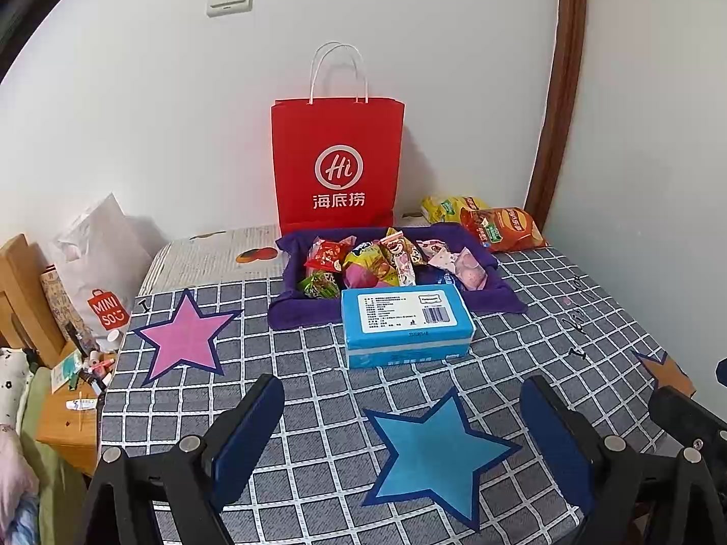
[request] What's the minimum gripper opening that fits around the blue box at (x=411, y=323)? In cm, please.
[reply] Around 9.8 centimetres.
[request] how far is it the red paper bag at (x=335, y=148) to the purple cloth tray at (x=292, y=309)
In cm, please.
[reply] Around 27.7 centimetres.
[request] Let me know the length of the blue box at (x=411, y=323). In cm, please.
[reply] Around 15.5 centimetres.
